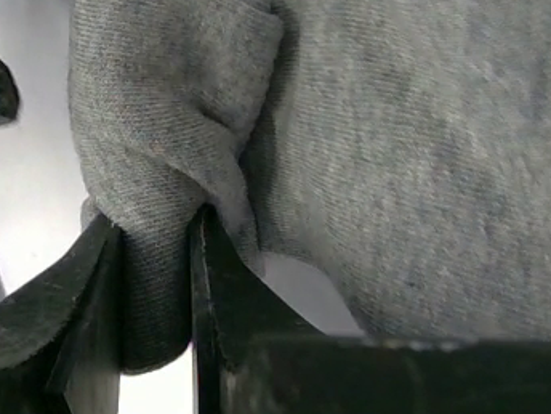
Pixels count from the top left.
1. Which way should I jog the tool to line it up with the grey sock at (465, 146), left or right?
right
